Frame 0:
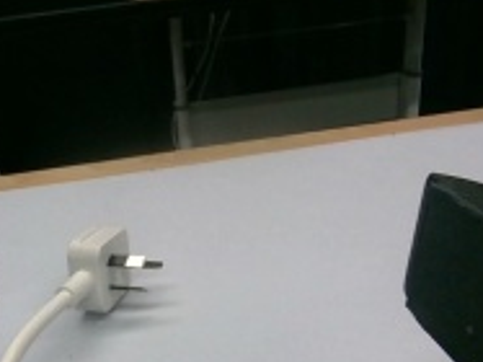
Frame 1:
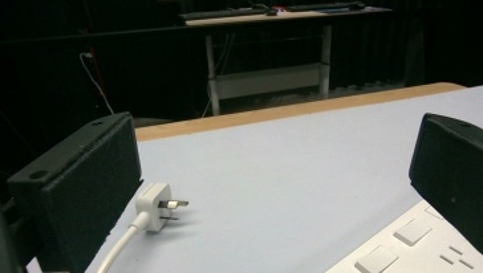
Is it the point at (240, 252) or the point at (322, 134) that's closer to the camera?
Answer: the point at (240, 252)
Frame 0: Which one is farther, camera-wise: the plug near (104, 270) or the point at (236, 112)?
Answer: I think the point at (236, 112).
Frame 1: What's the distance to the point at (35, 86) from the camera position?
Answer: The point at (35, 86) sits about 142 centimeters away.
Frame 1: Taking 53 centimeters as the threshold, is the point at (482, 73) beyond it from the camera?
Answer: Yes
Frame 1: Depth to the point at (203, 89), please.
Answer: Roughly 197 centimeters.
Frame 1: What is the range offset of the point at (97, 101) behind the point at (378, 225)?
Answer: It's 165 centimeters deeper.
